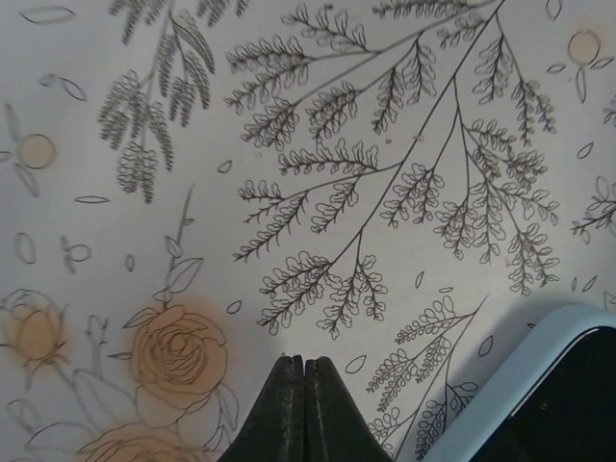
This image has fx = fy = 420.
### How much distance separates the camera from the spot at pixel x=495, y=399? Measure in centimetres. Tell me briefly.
Roughly 11.1 centimeters.

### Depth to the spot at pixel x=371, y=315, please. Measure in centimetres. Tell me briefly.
About 11.5 centimeters from the camera.

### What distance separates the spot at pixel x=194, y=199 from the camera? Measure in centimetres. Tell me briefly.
About 11.0 centimeters from the camera.

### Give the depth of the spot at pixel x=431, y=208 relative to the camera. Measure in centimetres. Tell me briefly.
Maybe 11.4 centimeters.

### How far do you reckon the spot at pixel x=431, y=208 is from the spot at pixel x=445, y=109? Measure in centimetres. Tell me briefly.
The distance is about 2.7 centimeters.

